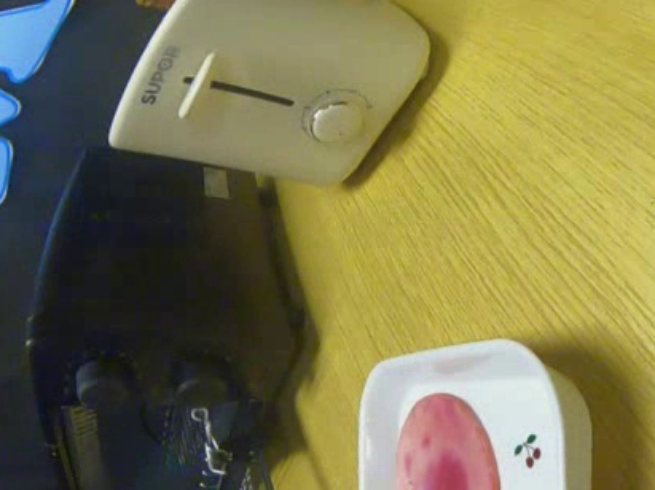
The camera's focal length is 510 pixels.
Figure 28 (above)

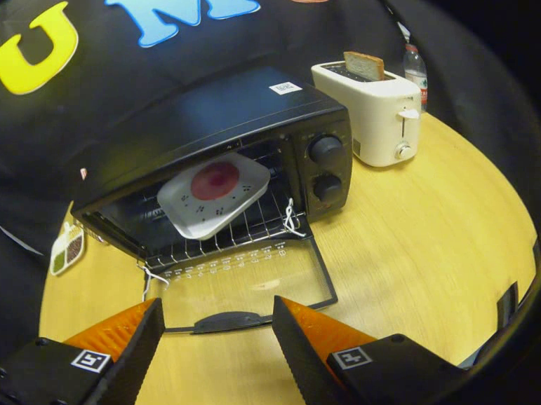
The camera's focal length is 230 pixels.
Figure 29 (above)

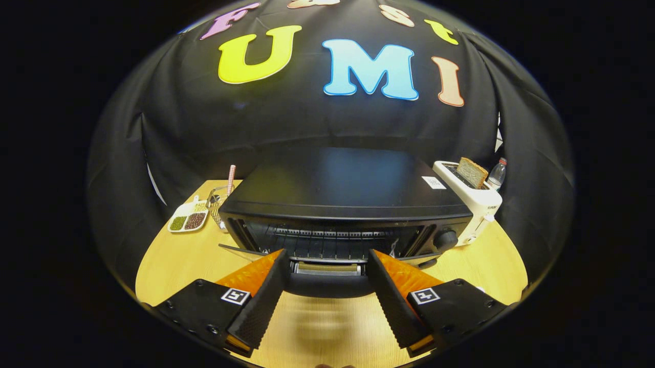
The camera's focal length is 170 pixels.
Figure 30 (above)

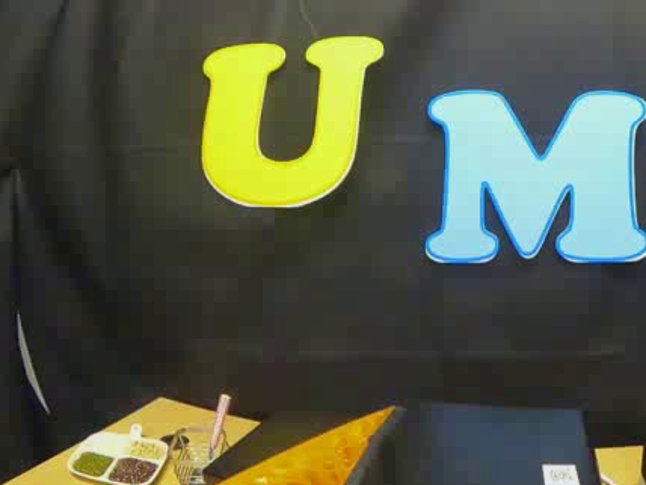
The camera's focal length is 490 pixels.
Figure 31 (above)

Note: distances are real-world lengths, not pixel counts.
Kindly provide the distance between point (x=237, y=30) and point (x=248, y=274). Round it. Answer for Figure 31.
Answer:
49 cm
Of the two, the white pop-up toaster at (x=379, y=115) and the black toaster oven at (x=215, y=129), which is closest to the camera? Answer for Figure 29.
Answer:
the black toaster oven
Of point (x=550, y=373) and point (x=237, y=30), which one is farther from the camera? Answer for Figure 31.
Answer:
point (x=237, y=30)
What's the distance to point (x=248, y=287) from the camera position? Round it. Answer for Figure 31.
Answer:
82 cm
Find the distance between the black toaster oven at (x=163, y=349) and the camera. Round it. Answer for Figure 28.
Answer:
31 cm
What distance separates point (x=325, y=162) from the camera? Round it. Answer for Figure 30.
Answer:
28 cm
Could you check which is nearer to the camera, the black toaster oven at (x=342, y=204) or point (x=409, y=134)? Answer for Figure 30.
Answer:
the black toaster oven at (x=342, y=204)
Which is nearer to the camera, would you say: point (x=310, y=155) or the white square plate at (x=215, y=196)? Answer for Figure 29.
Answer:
point (x=310, y=155)
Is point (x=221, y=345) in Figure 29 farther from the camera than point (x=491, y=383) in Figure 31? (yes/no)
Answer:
no
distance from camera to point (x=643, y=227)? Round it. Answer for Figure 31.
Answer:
62 cm
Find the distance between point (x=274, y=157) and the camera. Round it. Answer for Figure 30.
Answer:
31 cm
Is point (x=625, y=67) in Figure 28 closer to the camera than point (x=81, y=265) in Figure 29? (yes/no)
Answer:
yes
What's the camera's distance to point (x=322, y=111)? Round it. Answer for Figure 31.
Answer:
76 cm
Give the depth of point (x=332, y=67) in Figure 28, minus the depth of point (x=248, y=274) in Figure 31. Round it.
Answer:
-53 cm
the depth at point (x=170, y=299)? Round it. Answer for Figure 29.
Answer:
27 cm
